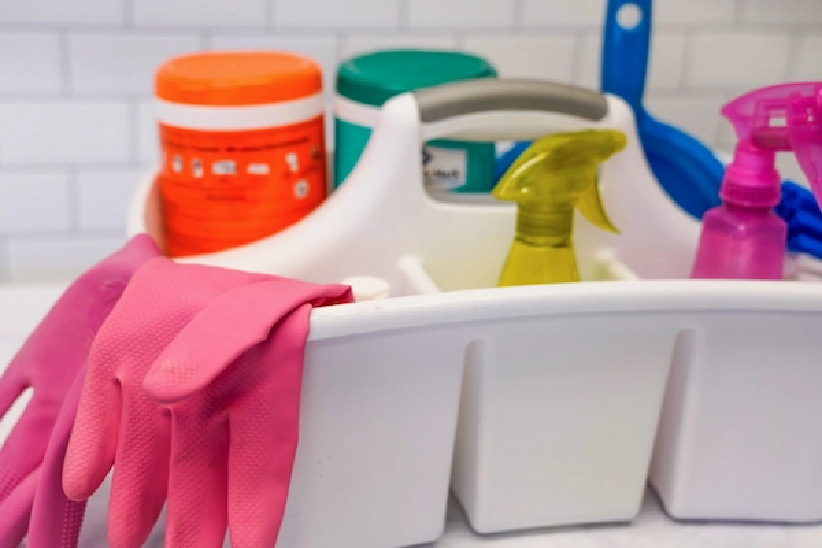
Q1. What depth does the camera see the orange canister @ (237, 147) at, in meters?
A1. 0.741 meters

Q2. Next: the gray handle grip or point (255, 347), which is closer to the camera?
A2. Point (255, 347)

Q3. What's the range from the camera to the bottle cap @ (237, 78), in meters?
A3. 0.738 meters

